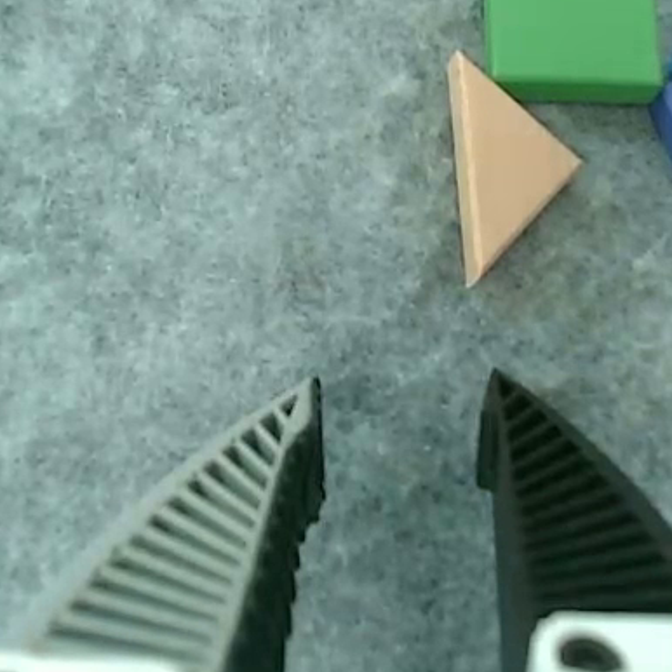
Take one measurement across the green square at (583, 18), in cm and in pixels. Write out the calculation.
Real size ~ 3.5 cm
Edge pixels: (484, 16), (655, 21)
Size in pixels = sqrt((655 - 484)**2 + (21 - 16)**2) = 171 px
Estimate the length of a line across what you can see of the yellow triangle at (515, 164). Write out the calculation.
Real size ~ 2.4 cm
Edge pixels: (457, 169), (577, 159)
Size in pixels = sqrt((577 - 457)**2 + (169 - 159)**2) = 120 px
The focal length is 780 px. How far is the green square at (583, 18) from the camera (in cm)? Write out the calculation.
Depth = focal length * real size / size in pixels = 780 * 3.5 / 171 = 16.0 cm
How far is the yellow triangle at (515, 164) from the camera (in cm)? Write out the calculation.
Depth = focal length * real size / size in pixels = 780 * 2.4 / 120 = 15.6 cm
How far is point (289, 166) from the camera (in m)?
0.159
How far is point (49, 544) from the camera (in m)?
0.137
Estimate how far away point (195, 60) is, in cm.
16.2
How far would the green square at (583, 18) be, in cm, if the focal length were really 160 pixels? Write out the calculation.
Depth = focal length * real size / size in pixels = 160 * 3.5 / 171 = 3.3 cm
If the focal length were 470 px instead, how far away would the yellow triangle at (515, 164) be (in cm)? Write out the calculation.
Depth = focal length * real size / size in pixels = 470 * 2.4 / 120 = 9.4 cm
